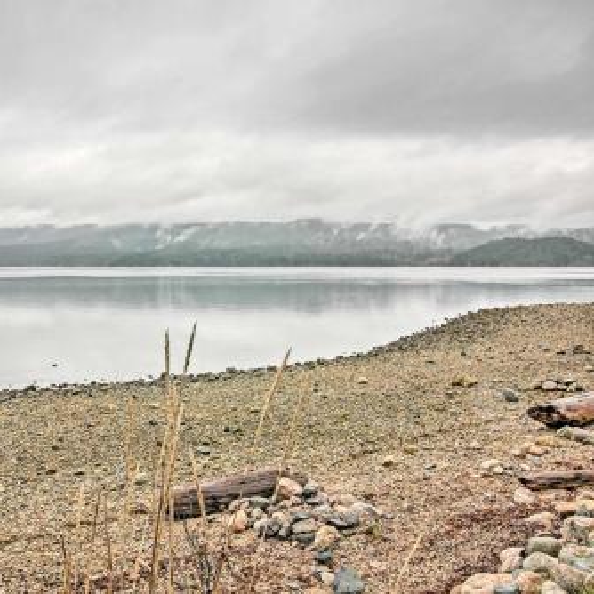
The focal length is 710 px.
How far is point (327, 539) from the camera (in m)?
6.996
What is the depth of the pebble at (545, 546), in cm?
574.8
